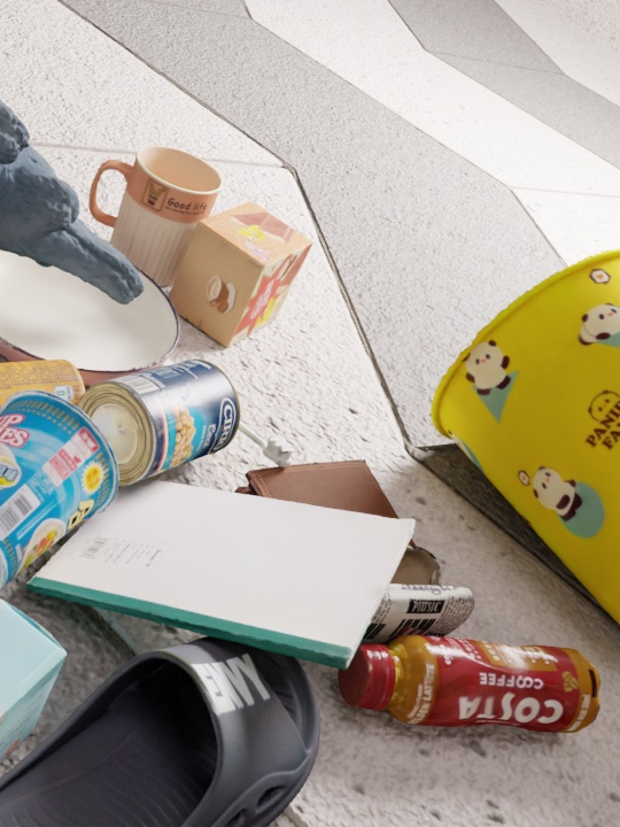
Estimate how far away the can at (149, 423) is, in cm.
77.0
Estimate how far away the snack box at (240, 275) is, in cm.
97.6
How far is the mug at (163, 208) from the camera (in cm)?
99.5
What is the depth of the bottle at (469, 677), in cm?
69.3
